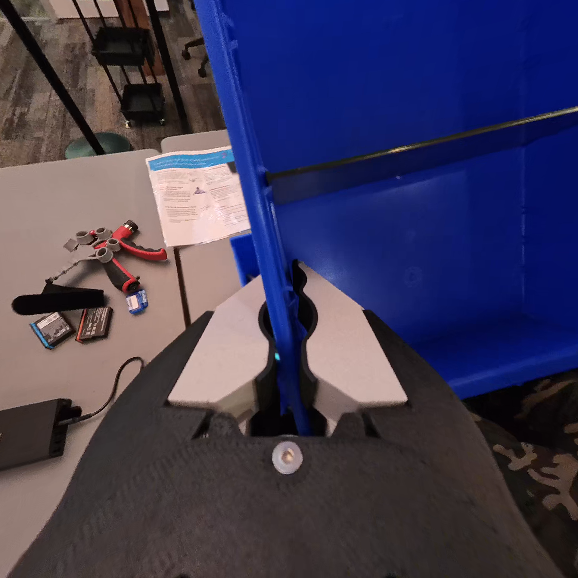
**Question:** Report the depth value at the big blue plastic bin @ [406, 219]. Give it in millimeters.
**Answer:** 183 mm.

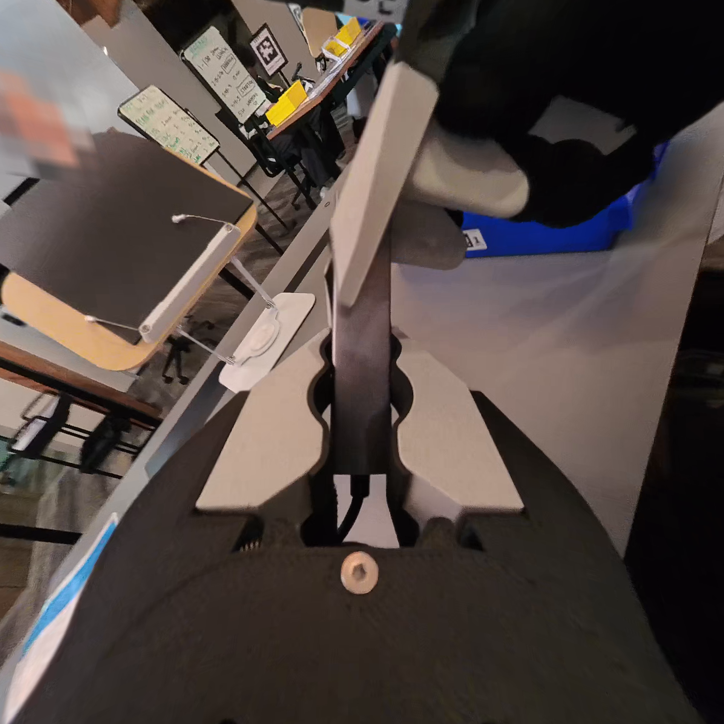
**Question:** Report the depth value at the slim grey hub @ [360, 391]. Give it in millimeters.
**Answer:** 107 mm.

